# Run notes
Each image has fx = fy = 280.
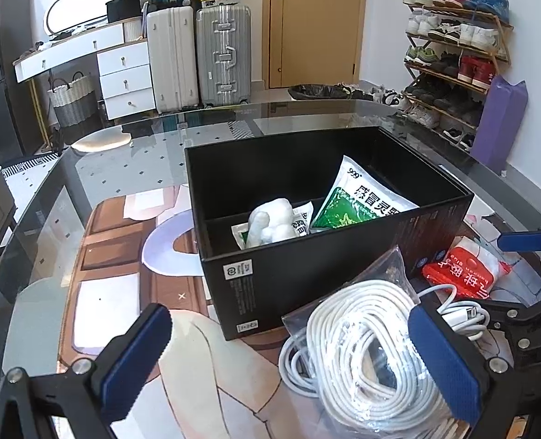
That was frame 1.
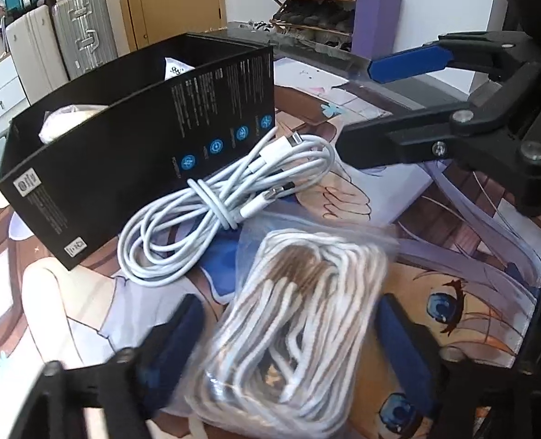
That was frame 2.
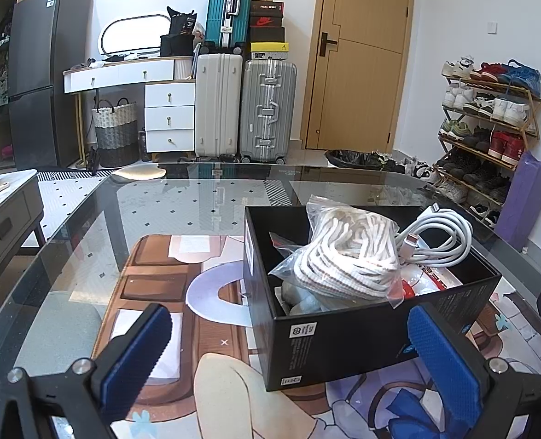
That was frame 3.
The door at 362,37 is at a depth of 197.9cm.
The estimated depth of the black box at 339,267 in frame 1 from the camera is 14.8cm.
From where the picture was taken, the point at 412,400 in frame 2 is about 6.5cm away.
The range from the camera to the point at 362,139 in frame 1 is 24.2cm.
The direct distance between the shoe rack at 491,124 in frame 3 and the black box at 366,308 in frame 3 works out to 173.6cm.
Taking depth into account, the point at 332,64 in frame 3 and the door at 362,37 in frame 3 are 39.4cm apart.
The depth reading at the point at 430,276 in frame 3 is 19.0cm.
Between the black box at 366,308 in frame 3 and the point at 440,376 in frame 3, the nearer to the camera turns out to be the point at 440,376 in frame 3.
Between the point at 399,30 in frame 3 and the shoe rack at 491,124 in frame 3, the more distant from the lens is the point at 399,30 in frame 3.
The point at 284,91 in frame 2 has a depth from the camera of 28.6cm.
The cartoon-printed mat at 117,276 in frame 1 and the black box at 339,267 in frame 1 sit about 16.8cm from each other.
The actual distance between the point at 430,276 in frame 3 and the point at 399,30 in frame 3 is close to 269.8cm.
